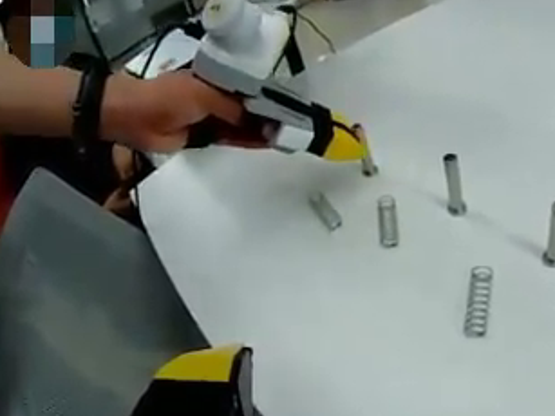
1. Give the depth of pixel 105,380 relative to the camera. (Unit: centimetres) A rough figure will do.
29 centimetres
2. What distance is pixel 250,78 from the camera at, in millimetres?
295 millimetres
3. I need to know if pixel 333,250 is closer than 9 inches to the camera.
no
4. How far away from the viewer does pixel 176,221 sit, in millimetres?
483 millimetres
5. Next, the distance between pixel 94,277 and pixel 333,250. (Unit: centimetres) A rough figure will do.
26 centimetres
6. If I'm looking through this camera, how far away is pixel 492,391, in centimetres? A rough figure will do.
19 centimetres
